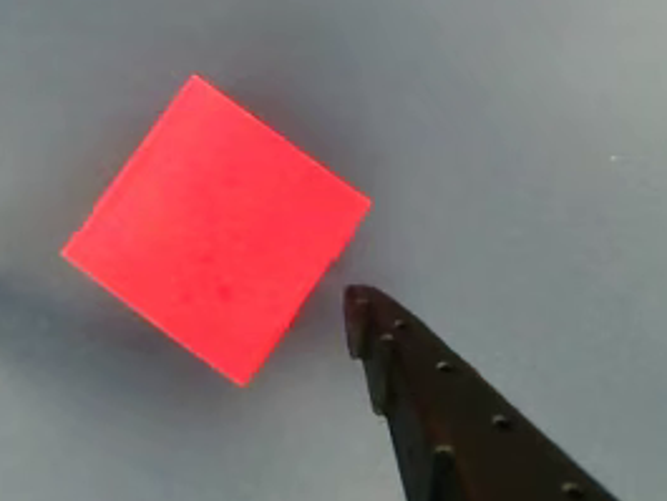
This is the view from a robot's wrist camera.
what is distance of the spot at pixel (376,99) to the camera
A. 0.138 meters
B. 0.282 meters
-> A.
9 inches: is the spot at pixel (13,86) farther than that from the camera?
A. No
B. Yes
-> A.
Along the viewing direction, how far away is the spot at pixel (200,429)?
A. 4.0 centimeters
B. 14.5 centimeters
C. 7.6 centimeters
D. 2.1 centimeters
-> B.
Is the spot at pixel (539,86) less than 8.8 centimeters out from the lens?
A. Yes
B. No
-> B.
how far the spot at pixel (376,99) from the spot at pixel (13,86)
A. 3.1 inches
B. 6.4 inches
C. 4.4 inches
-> A.
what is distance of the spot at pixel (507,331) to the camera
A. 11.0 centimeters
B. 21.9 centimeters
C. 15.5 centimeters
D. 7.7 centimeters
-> C.
